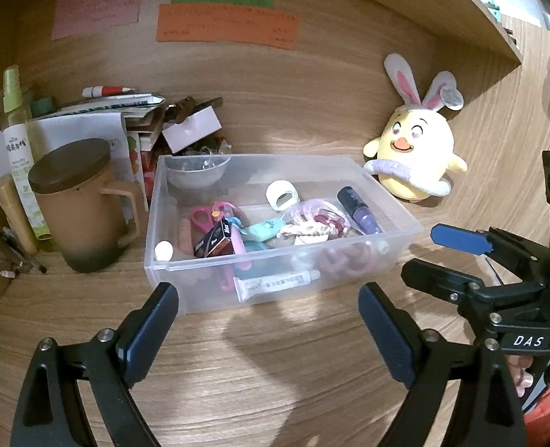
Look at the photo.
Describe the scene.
A clear bin full of small items sits on a desk, with a lidded mug and a stack of papers to its left. A plush toy with bunny ears sits behind it on the right. Black gripper parts reach in from the bottom and right edges.

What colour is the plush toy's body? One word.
Yellow

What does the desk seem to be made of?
The desk seems to be made of wood or a wood-look laminate.

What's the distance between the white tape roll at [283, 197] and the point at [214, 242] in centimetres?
approximately 13.0 centimetres

